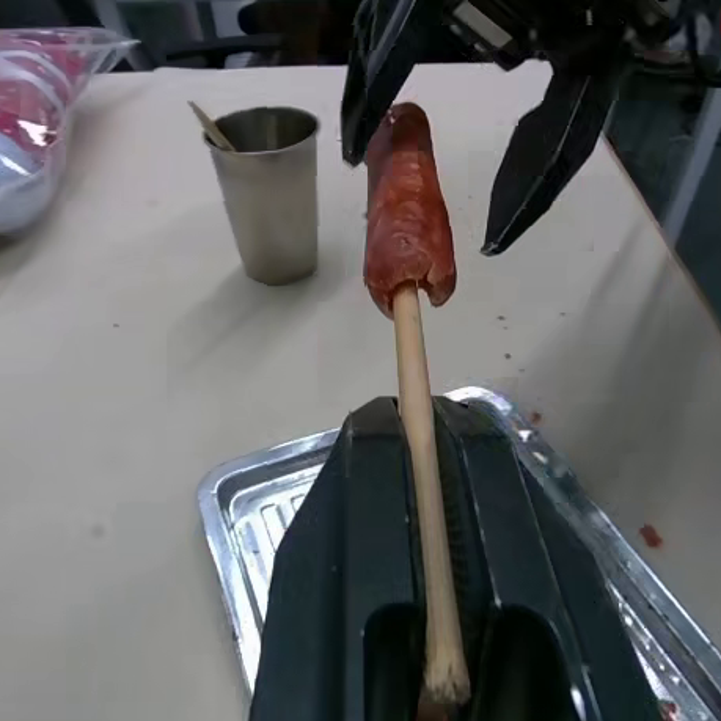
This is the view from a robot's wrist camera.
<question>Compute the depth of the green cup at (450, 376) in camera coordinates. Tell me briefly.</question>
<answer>This photo doesn't show any green cup.</answer>
<question>Find a wooden skewer. Give the pixel, then the depth in cm.</question>
<answer>(418, 457), 7.9 cm</answer>
<question>How wide does the cup measure? Tell me briefly.</question>
<answer>The width of the cup is 5.1 cm.</answer>
